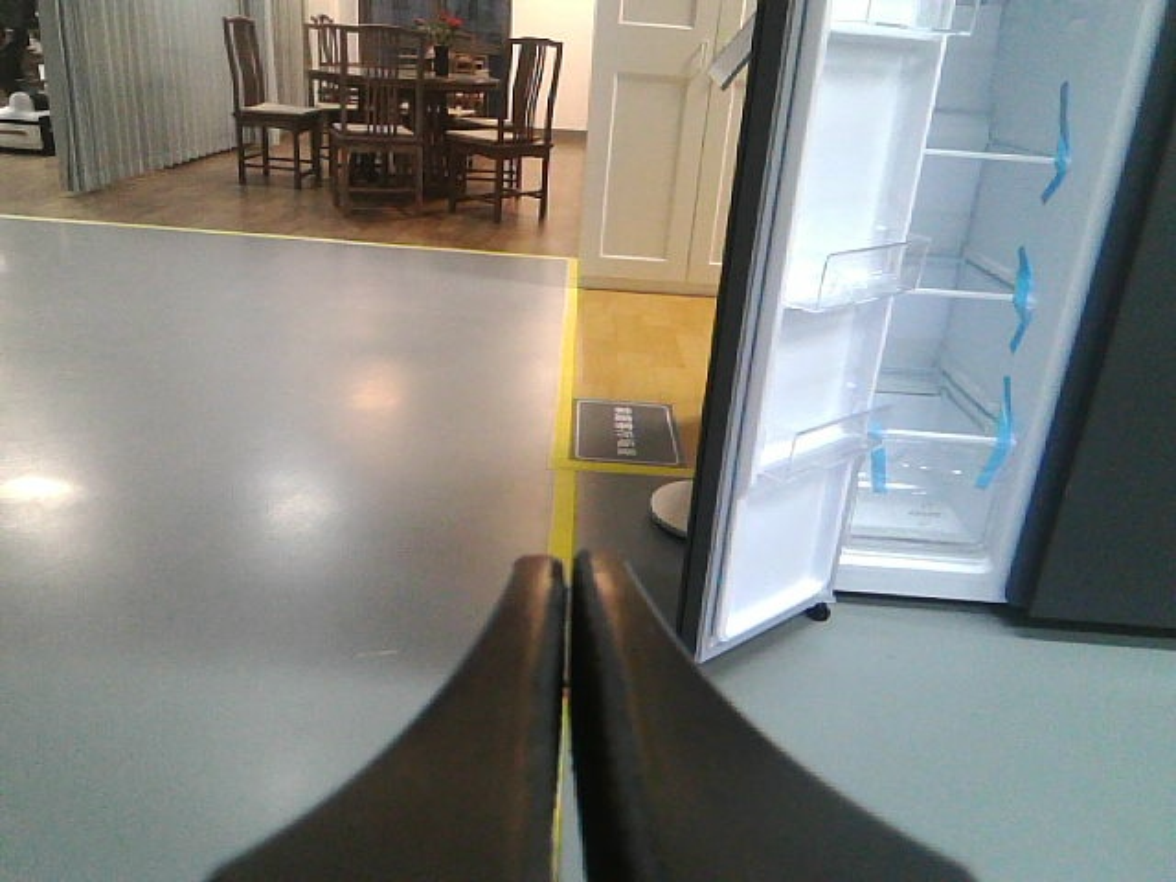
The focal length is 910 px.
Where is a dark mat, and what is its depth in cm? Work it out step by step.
Position in the image: (625, 436)
Edge pixels: (573, 429), (677, 435)
Apparent size = sqrt((677 - 573)^2 + (435 - 429)^2) = 104 px
Physical size ≈ 28.9 cm
Distance = focal length * physical size / apparent size = 910 * 28.9 / 104 = 252.9 cm
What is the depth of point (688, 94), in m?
3.862
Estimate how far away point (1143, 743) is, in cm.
146.8
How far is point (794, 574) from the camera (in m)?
1.622
